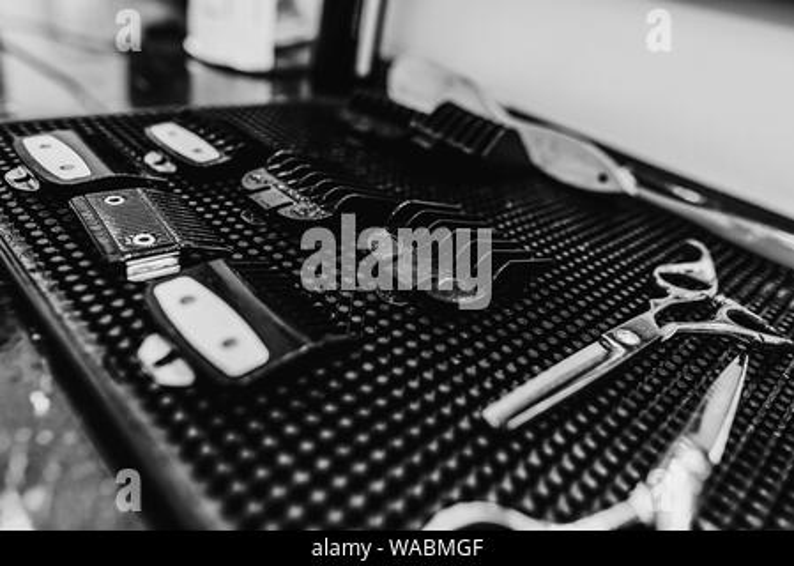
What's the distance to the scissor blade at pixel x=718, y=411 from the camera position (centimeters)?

Approx. 29.8 cm.

